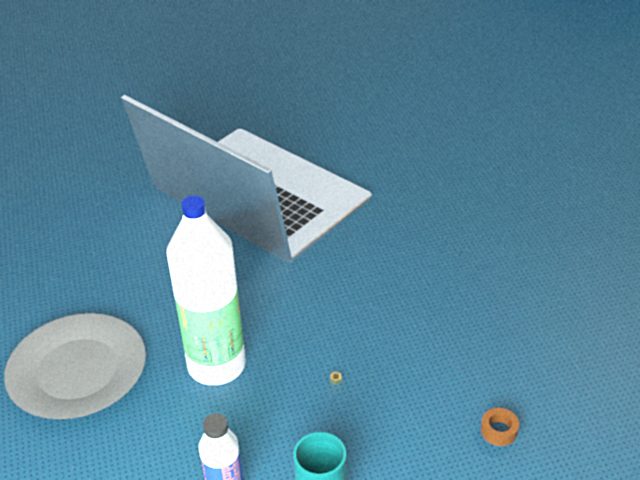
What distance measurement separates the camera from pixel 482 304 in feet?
4.891

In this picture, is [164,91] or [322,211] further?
[164,91]

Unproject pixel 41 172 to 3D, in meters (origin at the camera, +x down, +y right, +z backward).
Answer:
(-0.130, -0.535, -1.788)

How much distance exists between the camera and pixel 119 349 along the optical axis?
1.428 metres

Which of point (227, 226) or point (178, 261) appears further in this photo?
point (227, 226)

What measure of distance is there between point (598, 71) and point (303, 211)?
0.789 m

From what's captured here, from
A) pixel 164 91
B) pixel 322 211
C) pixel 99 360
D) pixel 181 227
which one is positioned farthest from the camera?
pixel 164 91

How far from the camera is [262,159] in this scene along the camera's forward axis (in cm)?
178.1

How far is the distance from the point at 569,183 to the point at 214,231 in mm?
781

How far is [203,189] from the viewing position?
160.5 cm

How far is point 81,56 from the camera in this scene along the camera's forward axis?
211.7cm

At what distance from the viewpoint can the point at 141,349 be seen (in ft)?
4.647

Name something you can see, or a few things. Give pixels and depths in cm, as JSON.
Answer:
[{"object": "bottle", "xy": [206, 296], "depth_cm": 126.0}]

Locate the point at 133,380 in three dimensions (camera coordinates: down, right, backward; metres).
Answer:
(0.207, -0.275, -1.371)

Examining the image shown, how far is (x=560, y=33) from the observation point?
214.0 centimetres

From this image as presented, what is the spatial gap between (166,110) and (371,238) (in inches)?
23.04

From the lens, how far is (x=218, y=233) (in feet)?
4.062

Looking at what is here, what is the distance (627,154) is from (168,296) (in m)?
0.914
